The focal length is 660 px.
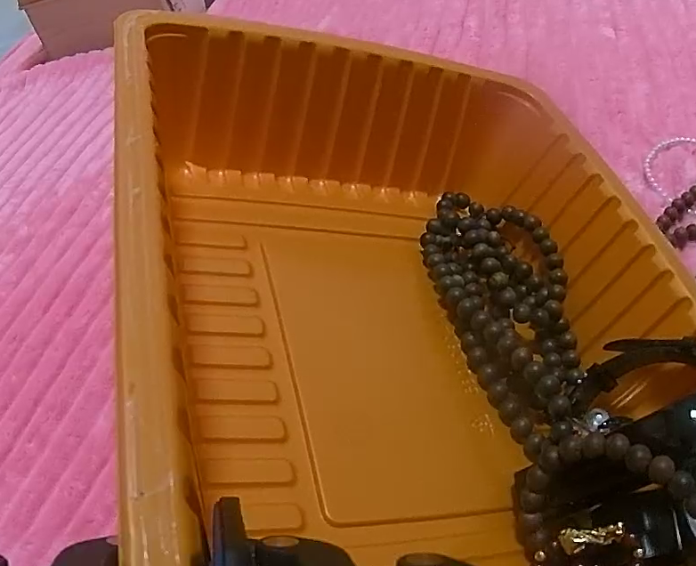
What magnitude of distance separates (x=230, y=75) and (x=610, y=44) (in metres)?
0.308

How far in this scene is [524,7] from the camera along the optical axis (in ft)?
1.596

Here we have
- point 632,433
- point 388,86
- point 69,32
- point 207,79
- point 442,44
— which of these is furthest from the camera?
point 69,32

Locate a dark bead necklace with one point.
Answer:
(490, 282)

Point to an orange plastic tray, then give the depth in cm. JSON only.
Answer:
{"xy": [133, 229], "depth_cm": 15.4}

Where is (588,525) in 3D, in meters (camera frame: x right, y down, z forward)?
(0.076, 0.070, 0.183)

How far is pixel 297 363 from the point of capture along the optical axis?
0.738 ft

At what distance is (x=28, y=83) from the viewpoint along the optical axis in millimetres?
549

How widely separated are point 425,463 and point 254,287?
8.8cm

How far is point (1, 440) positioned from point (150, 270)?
0.629ft

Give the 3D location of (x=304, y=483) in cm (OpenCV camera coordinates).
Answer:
(-1.2, 6.0, 19.4)

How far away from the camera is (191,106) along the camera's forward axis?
0.266 m

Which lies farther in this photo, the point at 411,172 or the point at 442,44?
the point at 442,44

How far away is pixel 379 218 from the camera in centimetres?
29.8

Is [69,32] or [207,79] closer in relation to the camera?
[207,79]

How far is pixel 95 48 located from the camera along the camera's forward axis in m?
0.562

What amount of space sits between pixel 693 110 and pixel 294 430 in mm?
333

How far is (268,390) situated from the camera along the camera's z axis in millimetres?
213

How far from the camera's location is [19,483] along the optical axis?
25.8 centimetres
